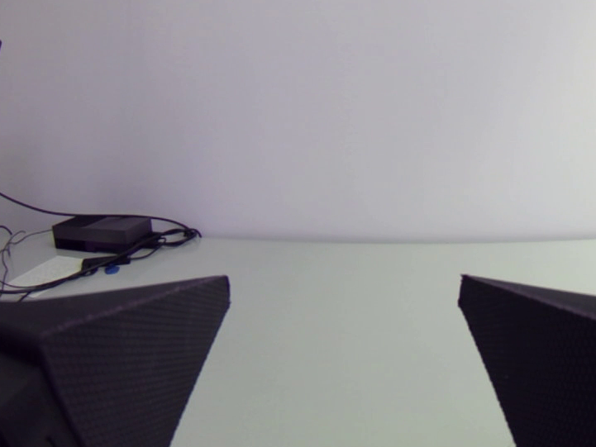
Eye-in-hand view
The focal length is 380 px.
(1) whats closer to the camera the spot at pixel [420, 168] or the spot at pixel [426, 357]
Reply in plain English.
Solution: the spot at pixel [426, 357]
(2) whats closer to the camera the spot at pixel [578, 275] or the spot at pixel [541, 149]
Reply in plain English.
Solution: the spot at pixel [578, 275]
(3) whats closer to the camera the spot at pixel [508, 248] or the spot at pixel [273, 233]
Reply in plain English.
Solution: the spot at pixel [508, 248]
(4) Checking: how far is the spot at pixel [420, 243] from my camera right now? I need it in centimeters. Reply in plain English.
Solution: It's about 77 centimetres away.
(5) Can you estimate how far the spot at pixel [420, 243] is from the spot at pixel [578, 275]? I need it in centimeters. Reply in plain English.
Solution: I'd say 34 centimetres.
(6) How much is the distance from the spot at pixel [541, 149] to the spot at pixel [508, 248]? I need it in centimeters. Reply in plain English.
Solution: Approximately 22 centimetres.
